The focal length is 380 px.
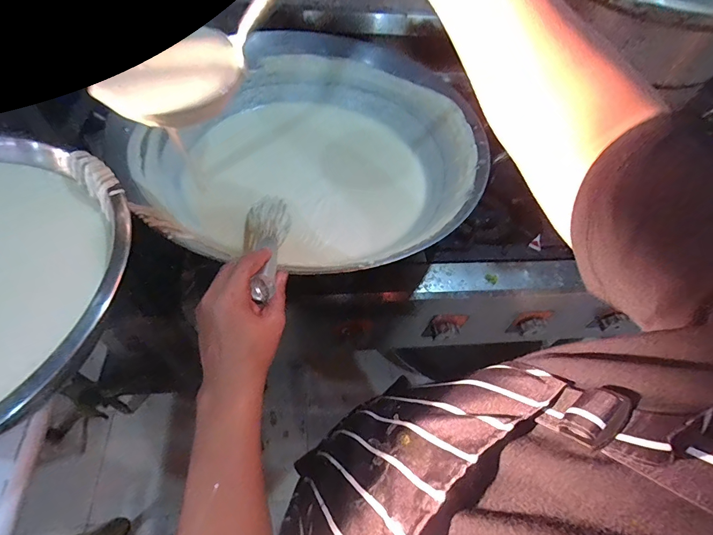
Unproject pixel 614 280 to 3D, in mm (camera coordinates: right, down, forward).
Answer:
(172, 8, 252)

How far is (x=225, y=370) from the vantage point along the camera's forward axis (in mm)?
325

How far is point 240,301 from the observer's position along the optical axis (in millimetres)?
324

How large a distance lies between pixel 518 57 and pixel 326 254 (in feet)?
1.184

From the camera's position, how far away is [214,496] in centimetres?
27.3

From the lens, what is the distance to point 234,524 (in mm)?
269

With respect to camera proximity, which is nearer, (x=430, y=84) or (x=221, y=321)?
(x=221, y=321)

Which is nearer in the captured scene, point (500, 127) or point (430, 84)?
point (500, 127)

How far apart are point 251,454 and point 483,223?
0.544 metres

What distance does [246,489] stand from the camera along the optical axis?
28.8 cm

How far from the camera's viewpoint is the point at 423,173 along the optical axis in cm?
65.9

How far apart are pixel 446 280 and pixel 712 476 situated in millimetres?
505

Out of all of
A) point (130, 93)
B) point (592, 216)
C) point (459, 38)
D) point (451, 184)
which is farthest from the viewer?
point (451, 184)

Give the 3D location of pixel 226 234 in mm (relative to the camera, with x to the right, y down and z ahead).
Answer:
(-189, -48, 551)

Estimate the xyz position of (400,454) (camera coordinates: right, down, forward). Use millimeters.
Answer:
(26, 110, 223)

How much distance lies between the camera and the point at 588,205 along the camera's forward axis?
9.70 inches

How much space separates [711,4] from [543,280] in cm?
46.1

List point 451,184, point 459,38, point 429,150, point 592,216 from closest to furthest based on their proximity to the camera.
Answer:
point 592,216 < point 459,38 < point 451,184 < point 429,150

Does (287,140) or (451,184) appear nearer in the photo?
(451,184)

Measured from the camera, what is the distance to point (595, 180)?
0.240 meters

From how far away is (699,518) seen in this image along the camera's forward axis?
13.2 cm

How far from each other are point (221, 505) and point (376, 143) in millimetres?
603

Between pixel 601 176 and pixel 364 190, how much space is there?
1.421 ft
